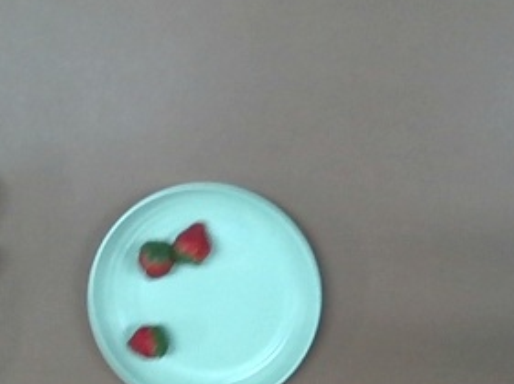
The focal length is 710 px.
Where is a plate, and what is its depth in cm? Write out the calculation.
Pixel: (238, 313)
Edges: (88, 298), (321, 298)
Size in the image = 321 - 88 = 233 px
Real size ≈ 20.0 cm
Depth = focal length · real size / size in the image = 710 · 20.0 / 233 = 60.9 cm
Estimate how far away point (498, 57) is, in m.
0.594
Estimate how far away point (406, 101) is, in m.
0.602
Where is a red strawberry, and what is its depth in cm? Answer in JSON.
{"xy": [149, 341], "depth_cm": 61.0}
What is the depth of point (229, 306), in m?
0.630
